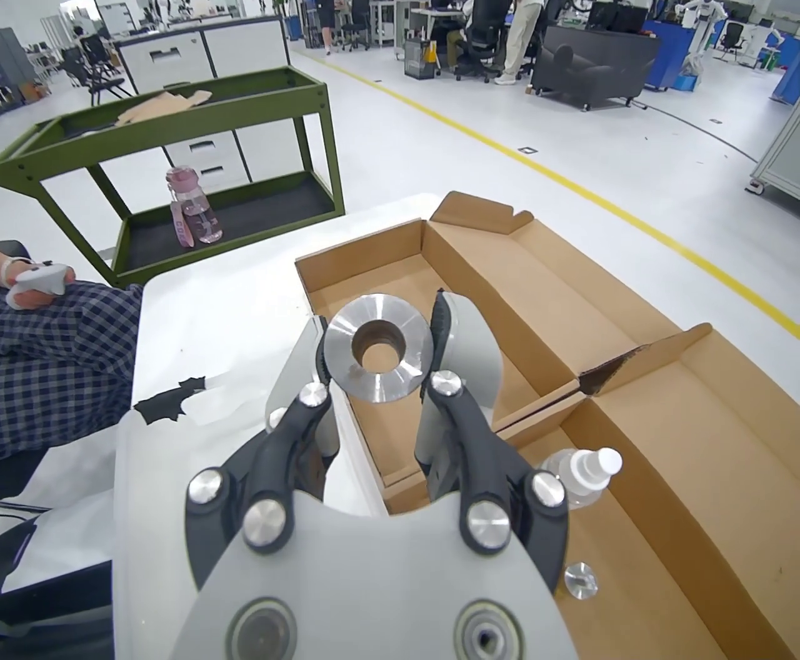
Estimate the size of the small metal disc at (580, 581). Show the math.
Real size ≈ 2.4 cm
Edges: (574, 564), (587, 599)
Size in pixels = √((587 - 574)² + (599 - 564)²) = 37 px
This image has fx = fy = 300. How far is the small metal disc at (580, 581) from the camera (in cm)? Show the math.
Depth = focal length × real size / size in pixels = 300 × 2.4 / 37 = 19.5 cm
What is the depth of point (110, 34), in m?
4.01
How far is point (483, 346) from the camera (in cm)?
10.1
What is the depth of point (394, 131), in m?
2.62
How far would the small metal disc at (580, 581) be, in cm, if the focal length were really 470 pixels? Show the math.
Depth = focal length × real size / size in pixels = 470 × 2.4 / 37 = 30.5 cm
